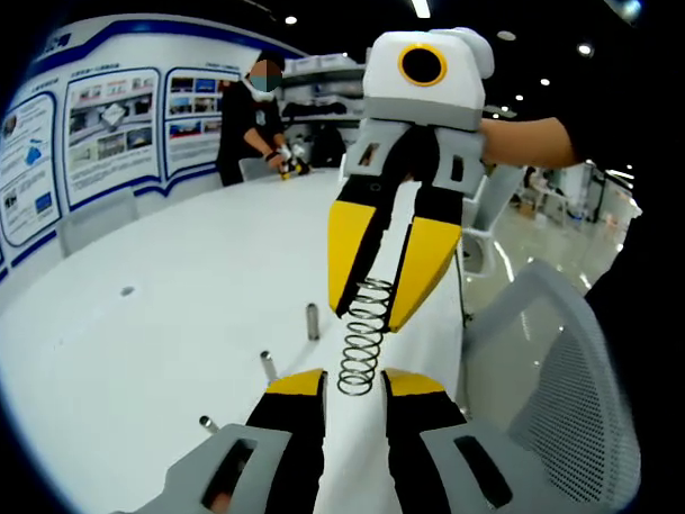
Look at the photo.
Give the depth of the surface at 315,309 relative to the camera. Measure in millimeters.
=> 282 mm or so.
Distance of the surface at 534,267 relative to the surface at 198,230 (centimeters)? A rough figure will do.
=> That's roughly 80 cm.
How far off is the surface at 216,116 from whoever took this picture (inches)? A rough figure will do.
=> The surface at 216,116 sits about 76 in away.
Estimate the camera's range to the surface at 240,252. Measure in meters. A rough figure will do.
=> Depth: 0.51 m.
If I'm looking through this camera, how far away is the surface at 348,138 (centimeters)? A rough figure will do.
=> 235 cm.
